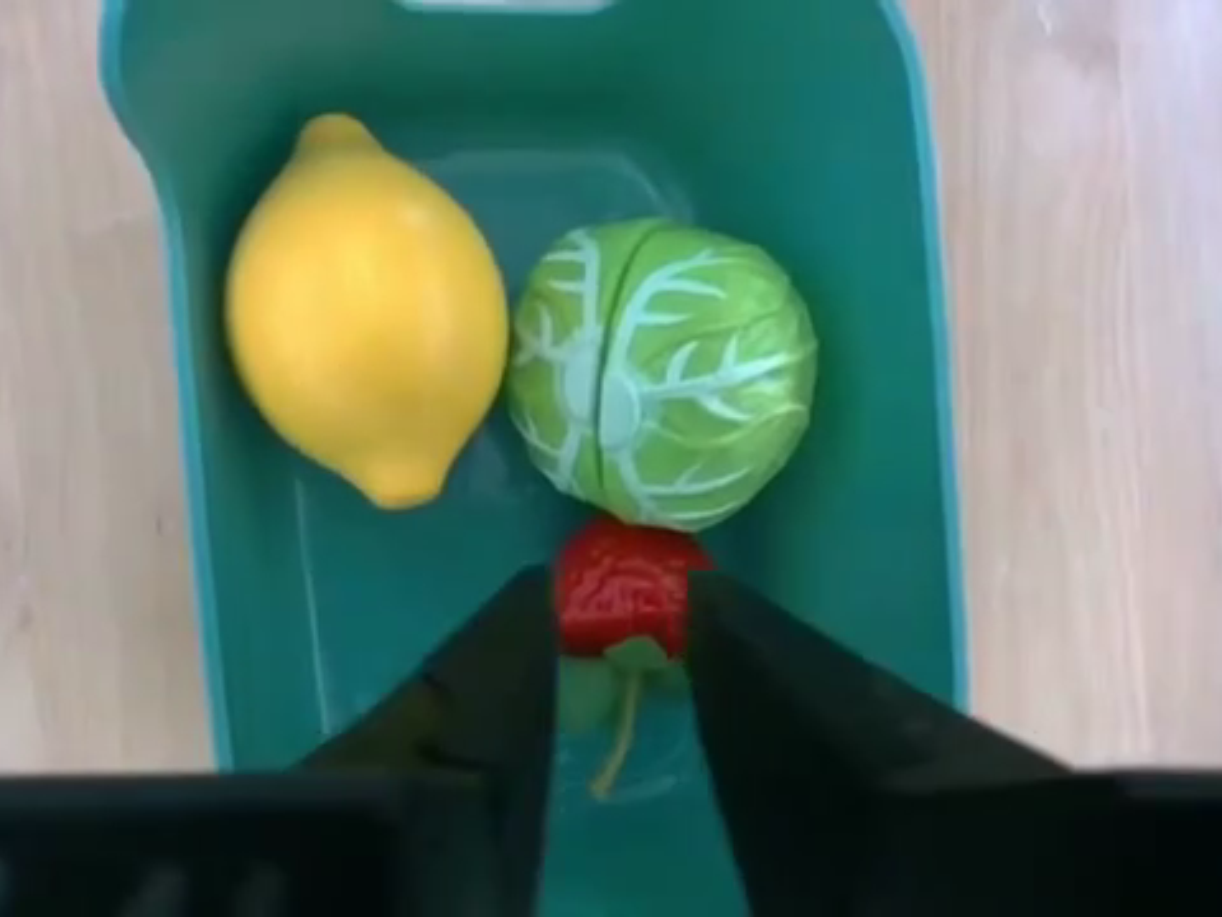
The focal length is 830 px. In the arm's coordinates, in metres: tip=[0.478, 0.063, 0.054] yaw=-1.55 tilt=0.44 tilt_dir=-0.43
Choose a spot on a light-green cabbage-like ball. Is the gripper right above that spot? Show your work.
Light-green cabbage-like ball: pixel (660, 375)
Spot straight below the gripper: (588, 593)
Gap right in the picture ~ 0.007 m
Gap up in the picture ~ 0.033 m
Picture right, in the arm's axes = (cos(yaw), sin(yaw)) = (cos(-1.55), sin(-1.55)) = (0.021, -1.000)
Picture up, in the arm's axes = (-sin(yaw), cos(yaw)) = (1.000, 0.021)
Move = gap right * picture right + gap up * picture up = 0.007 * (0.021, -1.000) + 0.033 * (1.000, 0.021) = (0.033, -0.006) m
New position = tip + move = (0.478, 0.063) + (0.033, -0.006) = (0.511, 0.057) m
Distance to move = sqrt(0.033**2 + (-0.006)**2) = 0.034 m
Lined up (within 0.02 m)? 0.034 >= 0.02, so no
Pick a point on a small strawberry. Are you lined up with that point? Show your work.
Small strawberry: pixel (625, 584)
Spot straight below the gripper: (588, 593)
Gap right in the picture ~ 0.006 m
Gap up in the picture ~ 0.002 m
Picture right, in the arm's axes = (cos(yaw), sin(yaw)) = (cos(-1.55), sin(-1.55)) = (0.021, -1.000)
Picture up, in the arm's axes = (-sin(yaw), cos(yaw)) = (1.000, 0.021)
Move = gap right * picture right + gap up * picture up = 0.006 * (0.021, -1.000) + 0.002 * (1.000, 0.021) = (0.002, -0.006) m
New position = tip + move = (0.478, 0.063) + (0.002, -0.006) = (0.480, 0.057) m
Distance to move = sqrt(0.002**2 + (-0.006)**2) = 0.006 m
Lined up (within 0.02 m)? 0.006 < 0.02, so yes
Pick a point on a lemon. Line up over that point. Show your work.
Lemon: pixel (367, 304)
Spot straight below the gripper: (588, 593)
Gap right in the picture ~ -0.034 m
Gap up in the picture ~ 0.041 m
Picture right, in the arm's axes = (cos(yaw), sin(yaw)) = (cos(-1.55), sin(-1.55)) = (0.021, -1.000)
Picture up, in the arm's axes = (-sin(yaw), cos(yaw)) = (1.000, 0.021)
Move = gap right * picture right + gap up * picture up = -0.034 * (0.021, -1.000) + 0.041 * (1.000, 0.021) = (0.040, 0.035) m
New position = tip + move = (0.478, 0.063) + (0.040, 0.035) = (0.518, 0.098) m
Distance to move = sqrt(0.040**2 + 0.035**2) = 0.053 m
Lined up to begin with (within 0.02 m)? 0.053 >= 0.02, so no
